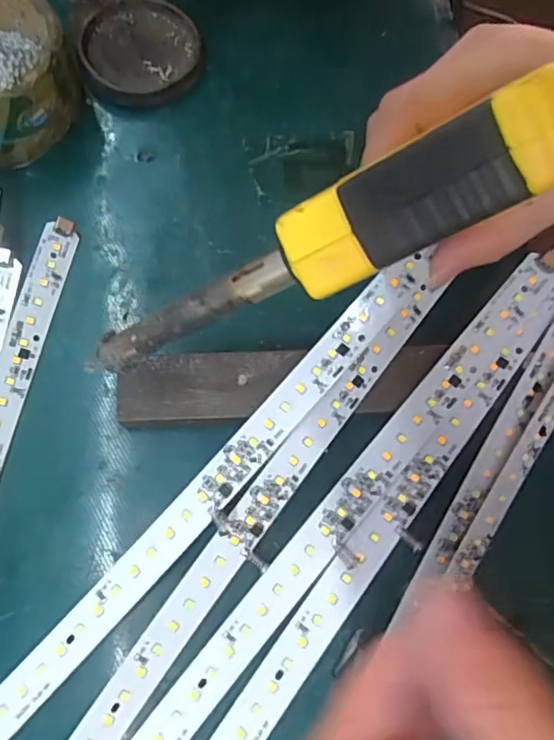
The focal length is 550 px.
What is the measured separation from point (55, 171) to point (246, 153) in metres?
0.10

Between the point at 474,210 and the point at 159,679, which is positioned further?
the point at 159,679

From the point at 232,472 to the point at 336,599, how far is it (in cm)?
6.6

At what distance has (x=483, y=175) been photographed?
0.457 feet

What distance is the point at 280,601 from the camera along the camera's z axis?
23.1 centimetres

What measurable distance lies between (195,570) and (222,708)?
0.05 meters

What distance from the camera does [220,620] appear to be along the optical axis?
22.8 centimetres

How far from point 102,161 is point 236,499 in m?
0.19

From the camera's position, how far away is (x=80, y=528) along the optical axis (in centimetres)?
23.9

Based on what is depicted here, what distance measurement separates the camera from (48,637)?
0.741 ft

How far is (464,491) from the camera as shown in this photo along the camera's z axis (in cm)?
23.7

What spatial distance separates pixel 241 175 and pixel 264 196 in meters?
0.02

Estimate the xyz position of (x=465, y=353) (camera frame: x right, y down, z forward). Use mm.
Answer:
(82, -8, 244)

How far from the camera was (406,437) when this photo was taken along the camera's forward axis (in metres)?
0.24

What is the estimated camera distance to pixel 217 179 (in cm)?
29.1

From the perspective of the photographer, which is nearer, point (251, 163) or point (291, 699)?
point (291, 699)

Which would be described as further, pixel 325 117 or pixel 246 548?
pixel 325 117

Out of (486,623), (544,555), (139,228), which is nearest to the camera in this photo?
(486,623)

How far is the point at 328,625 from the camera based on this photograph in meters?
0.23

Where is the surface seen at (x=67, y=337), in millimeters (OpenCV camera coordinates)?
(-101, -16, 264)

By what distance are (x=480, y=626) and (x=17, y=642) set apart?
184mm

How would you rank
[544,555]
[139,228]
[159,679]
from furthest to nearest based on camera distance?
1. [139,228]
2. [544,555]
3. [159,679]

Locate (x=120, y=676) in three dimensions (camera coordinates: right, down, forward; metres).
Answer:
(-0.061, 0.118, 0.220)
